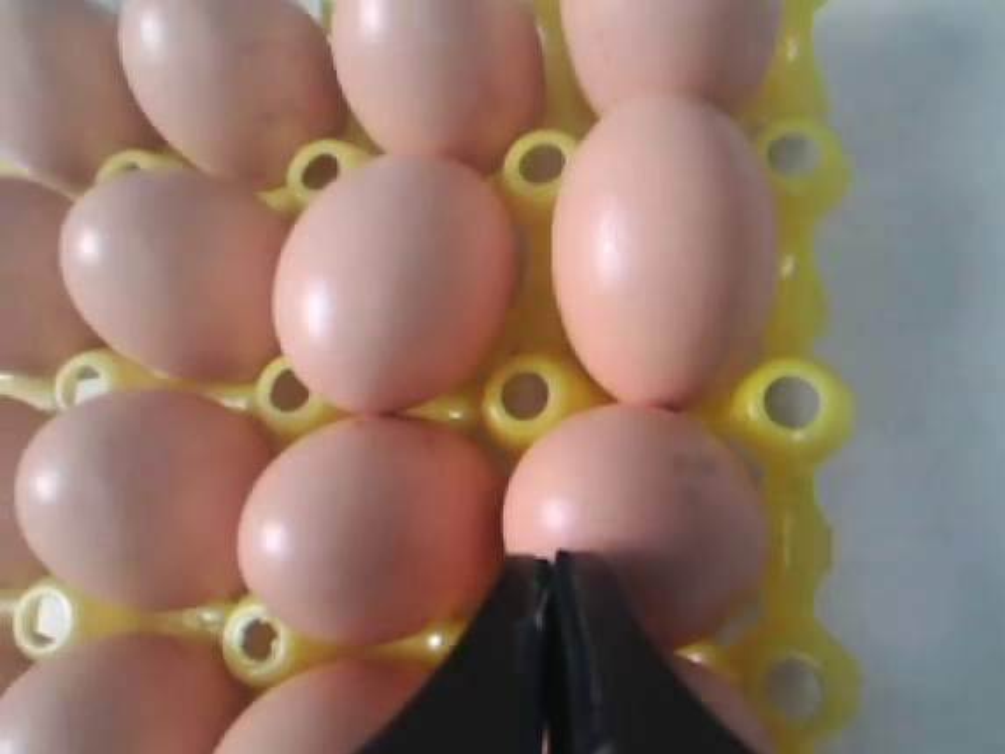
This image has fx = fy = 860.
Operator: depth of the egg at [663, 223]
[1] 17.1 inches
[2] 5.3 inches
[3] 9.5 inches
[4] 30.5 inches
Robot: 2
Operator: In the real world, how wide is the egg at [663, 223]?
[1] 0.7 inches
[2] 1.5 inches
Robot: 2
